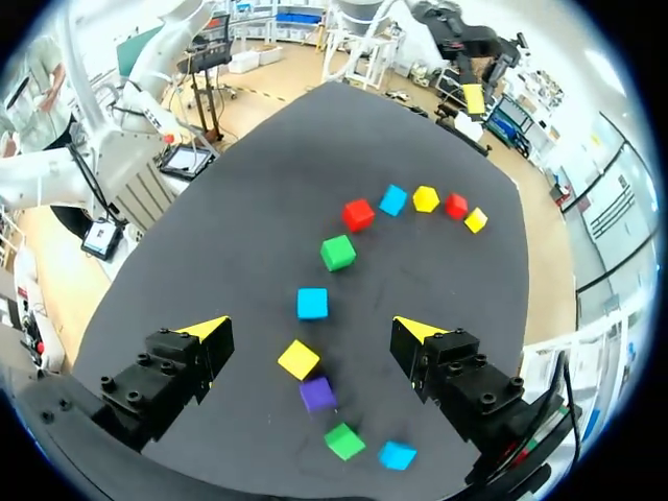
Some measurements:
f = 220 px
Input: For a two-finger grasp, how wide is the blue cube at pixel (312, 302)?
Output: Approximately 3.3 centimeters
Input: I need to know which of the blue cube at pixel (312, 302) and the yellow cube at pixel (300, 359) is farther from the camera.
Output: The blue cube
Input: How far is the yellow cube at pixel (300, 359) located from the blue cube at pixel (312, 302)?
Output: Approximately 6.2 centimeters
